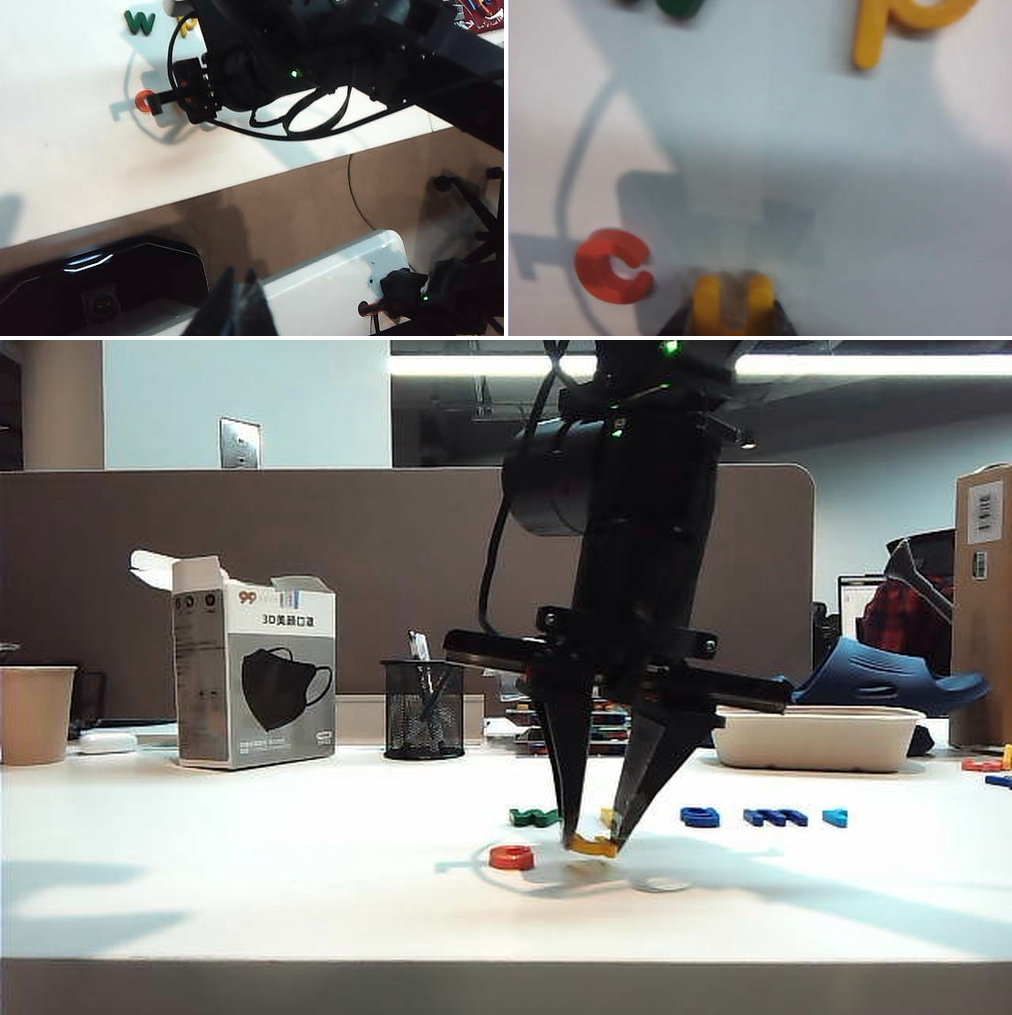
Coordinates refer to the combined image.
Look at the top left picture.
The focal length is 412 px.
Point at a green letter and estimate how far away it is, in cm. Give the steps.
Position in the image: (140, 20)
Edge pixels: (137, 34), (140, 12)
Size in pixels = √((140 - 137)² + (34 - 12)²) = 22 px
Actual size ≈ 2.5 cm
Depth = focal length · actual size / size in pixels = 412 · 2.5 / 22 = 46.8 cm
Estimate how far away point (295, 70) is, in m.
0.300
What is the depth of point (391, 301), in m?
0.559
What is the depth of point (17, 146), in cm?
37.6
